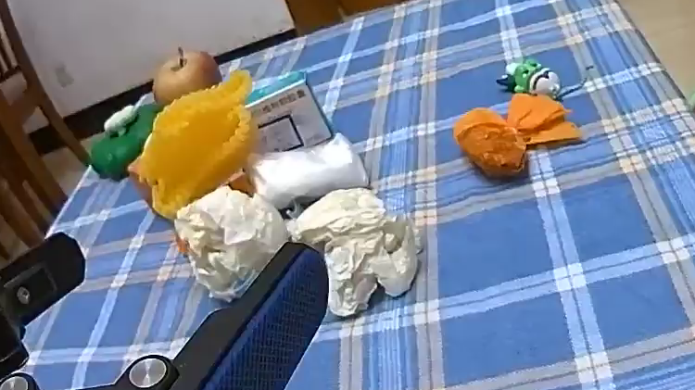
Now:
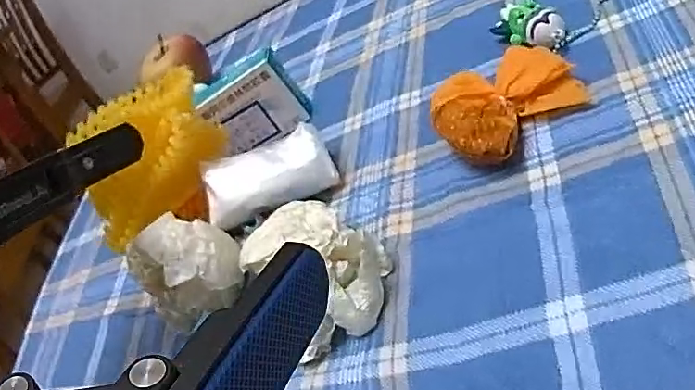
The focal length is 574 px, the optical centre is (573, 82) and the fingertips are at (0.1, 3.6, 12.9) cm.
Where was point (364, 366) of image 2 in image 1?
[400, 318]
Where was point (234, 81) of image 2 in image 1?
[272, 95]
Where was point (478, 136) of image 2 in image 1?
[498, 152]
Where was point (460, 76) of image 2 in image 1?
[478, 110]
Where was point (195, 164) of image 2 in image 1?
[246, 155]
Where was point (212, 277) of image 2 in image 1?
[267, 240]
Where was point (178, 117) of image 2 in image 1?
[243, 113]
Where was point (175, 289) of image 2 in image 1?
[231, 247]
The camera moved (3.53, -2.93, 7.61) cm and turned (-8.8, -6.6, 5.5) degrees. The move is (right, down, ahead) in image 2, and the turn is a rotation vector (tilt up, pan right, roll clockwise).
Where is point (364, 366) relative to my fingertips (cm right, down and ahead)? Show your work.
Match in image 1: (400, 318)
Lens distortion: too large to triangulate
Depth by eye ~ 18.2 cm
Right of the camera ~ -7.7 cm
Down from the camera ~ 10.4 cm
Offset = (right, down, depth) - fingertips = (-7.7, 10.4, 18.2) - (0.1, 3.6, 12.9) = (-7.8, 6.8, 5.3) cm
Between the fingers? no
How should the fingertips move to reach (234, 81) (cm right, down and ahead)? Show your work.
Match in image 1: (272, 95)
Lens distortion: too large to triangulate
Depth by eye ~ 29.4 cm
Right of the camera ~ -19.8 cm
Down from the camera ~ 0.0 cm
Offset = (right, down, depth) - fingertips = (-19.8, 0.0, 29.4) - (0.1, 3.6, 12.9) = (-19.9, -3.6, 16.5) cm
Between the fingers? no
